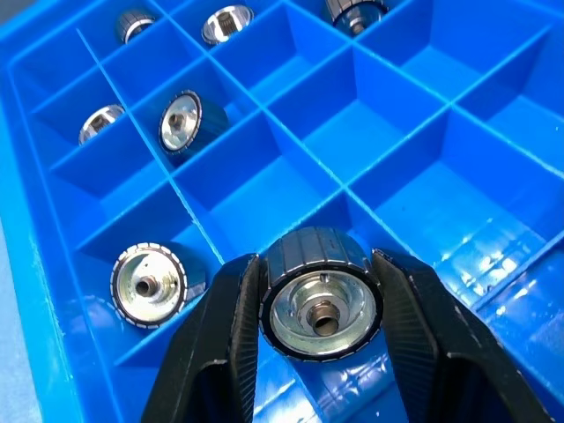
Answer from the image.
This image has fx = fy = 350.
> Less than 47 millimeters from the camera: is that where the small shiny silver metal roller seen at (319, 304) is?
no
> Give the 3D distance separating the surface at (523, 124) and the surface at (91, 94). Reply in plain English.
~227 millimeters
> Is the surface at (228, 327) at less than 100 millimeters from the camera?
yes
